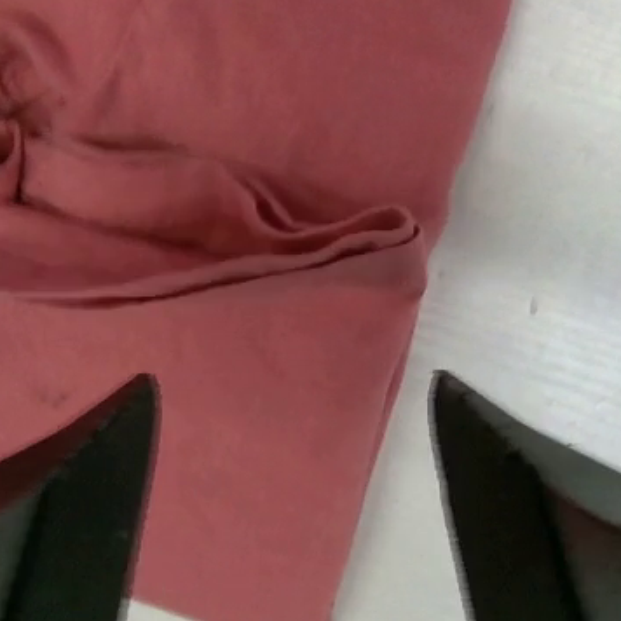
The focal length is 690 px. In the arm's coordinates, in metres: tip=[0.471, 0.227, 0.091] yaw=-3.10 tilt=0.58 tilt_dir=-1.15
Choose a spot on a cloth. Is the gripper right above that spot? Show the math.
Cloth: at (100, 119)
Where the gripper would land: (347, 279)
Gap right in the image ≈ -0.078 m
Gap up in the image ≈ 0.045 m
Image right, in the arm's axes = (cos(yaw), sin(yaw)) = (cos(-3.10), sin(-3.10)) = (-0.999, -0.042)
Image up, in the arm's axes = (-sin(yaw), cos(yaw)) = (0.042, -0.999)
Move = gap right · image right + gap up · image up = -0.078 · (-0.999, -0.042) + 0.045 · (0.042, -0.999) = (0.080, -0.042) m
New position = tip + move = (0.471, 0.227) + (0.080, -0.042) = (0.551, 0.185) m
Length of the move = √(0.080² + (-0.042)²) = 0.090 m
Lined up (within 0.02 m)? 0.090 ≥ 0.02, so no
